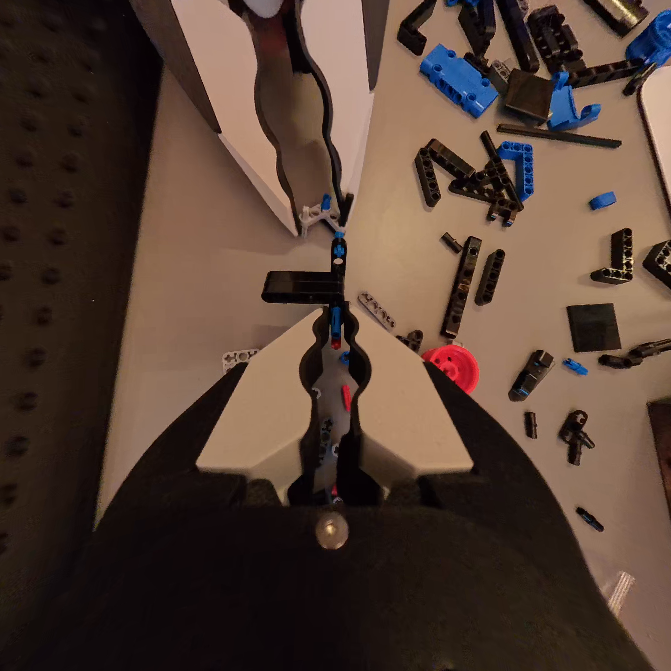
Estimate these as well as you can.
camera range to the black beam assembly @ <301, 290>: 13.2 centimeters
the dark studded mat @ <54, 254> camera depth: 15.1 centimeters
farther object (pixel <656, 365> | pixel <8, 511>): Pixel <656, 365>
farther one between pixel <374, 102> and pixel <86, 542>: Pixel <374, 102>
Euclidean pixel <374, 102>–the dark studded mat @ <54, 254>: 22.2 centimeters
